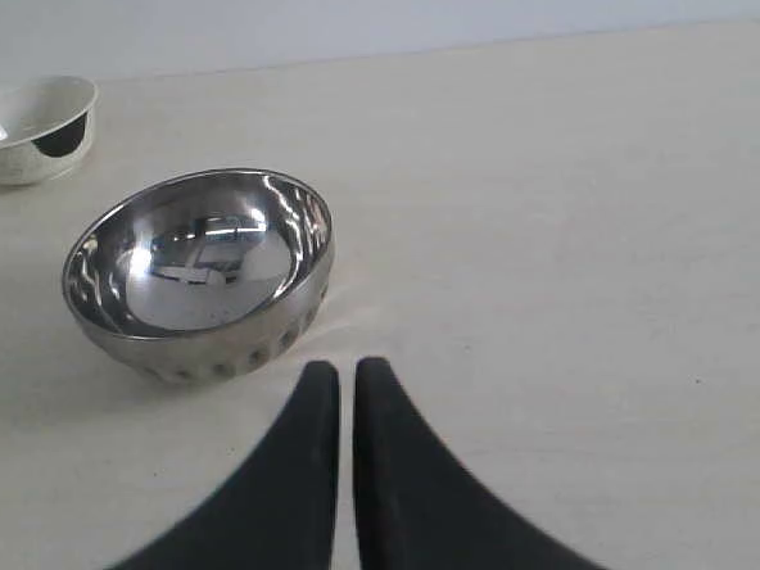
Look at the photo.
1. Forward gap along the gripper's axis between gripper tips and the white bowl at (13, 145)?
About 36.8 cm.
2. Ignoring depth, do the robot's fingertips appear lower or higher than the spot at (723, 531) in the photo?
Higher.
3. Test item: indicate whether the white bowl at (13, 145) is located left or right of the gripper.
Left.
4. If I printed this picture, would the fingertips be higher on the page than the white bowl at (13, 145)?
No.
